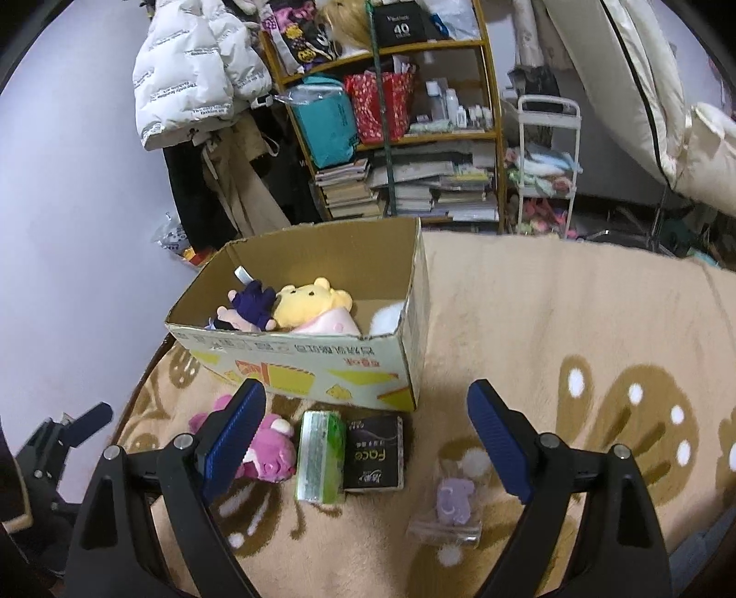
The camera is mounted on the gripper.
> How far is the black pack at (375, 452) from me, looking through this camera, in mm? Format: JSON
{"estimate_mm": 204}
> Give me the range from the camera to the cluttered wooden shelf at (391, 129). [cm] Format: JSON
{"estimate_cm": 78.8}
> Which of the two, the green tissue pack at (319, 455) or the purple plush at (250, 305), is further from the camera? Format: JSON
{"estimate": "purple plush"}
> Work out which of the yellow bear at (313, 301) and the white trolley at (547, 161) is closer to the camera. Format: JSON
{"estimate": "yellow bear"}
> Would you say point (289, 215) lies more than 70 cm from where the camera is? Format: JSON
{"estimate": true}
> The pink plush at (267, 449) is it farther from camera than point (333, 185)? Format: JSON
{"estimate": false}
